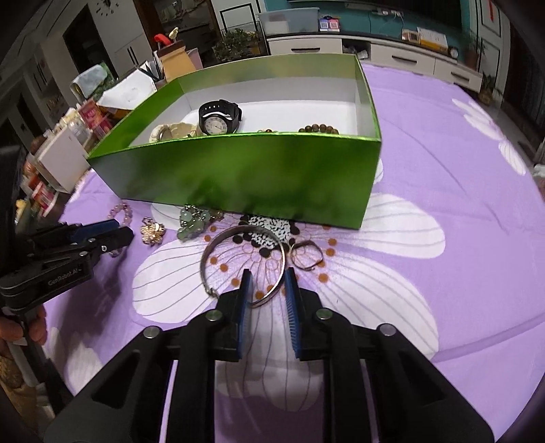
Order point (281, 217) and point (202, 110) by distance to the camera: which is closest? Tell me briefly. Point (281, 217) is closer.
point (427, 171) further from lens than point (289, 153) yes
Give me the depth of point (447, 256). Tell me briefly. 110 millimeters, roughly.
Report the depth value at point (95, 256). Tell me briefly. I'd estimate 122 millimeters.
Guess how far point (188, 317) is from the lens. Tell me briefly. Estimated at 125 millimeters.
